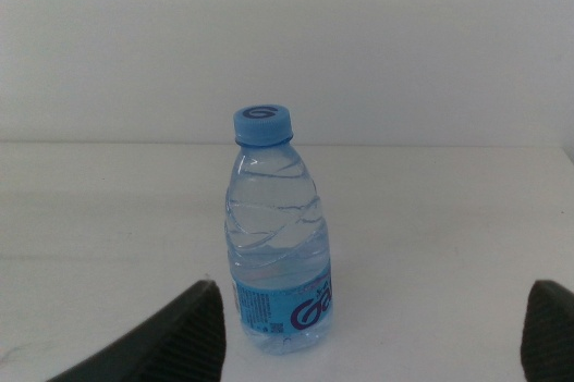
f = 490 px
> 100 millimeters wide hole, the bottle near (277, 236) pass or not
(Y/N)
Y
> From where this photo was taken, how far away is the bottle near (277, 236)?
Approximately 28.6 centimeters.
